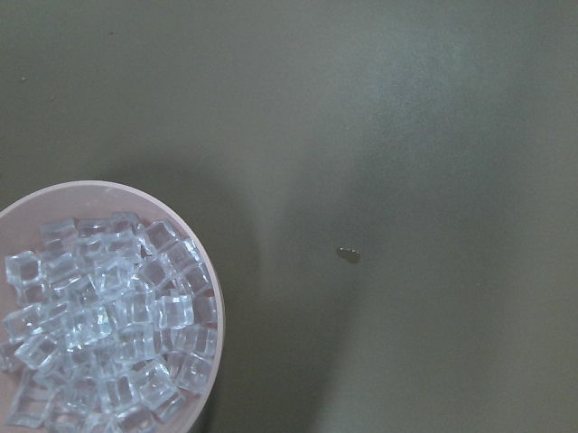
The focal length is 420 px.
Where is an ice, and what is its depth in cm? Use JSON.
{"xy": [175, 310], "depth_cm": 30.9}
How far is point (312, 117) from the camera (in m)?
0.386
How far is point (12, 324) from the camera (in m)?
0.311
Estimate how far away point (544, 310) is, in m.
0.337
